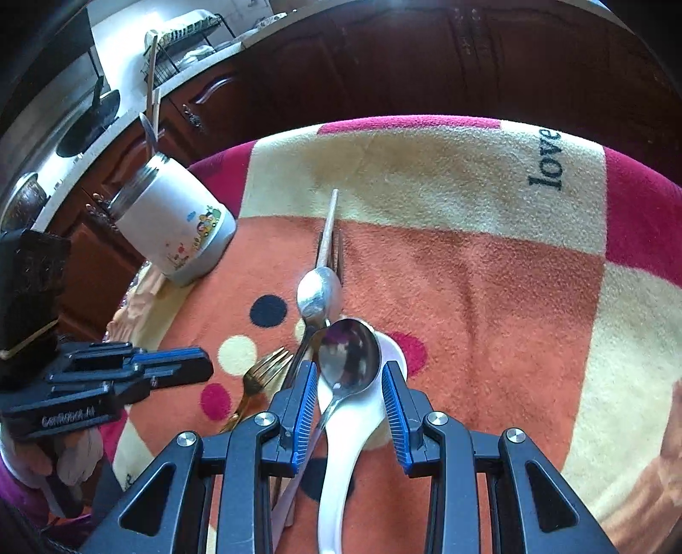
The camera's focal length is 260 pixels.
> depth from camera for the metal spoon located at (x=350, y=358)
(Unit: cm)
12.9 cm.
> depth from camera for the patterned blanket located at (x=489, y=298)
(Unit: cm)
13.3 cm.
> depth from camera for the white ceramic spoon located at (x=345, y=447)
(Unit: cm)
12.0 cm.
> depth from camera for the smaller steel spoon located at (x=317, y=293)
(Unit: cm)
15.2 cm.
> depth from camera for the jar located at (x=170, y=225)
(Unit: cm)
19.7 cm.
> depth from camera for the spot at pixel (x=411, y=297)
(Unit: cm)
15.6 cm.
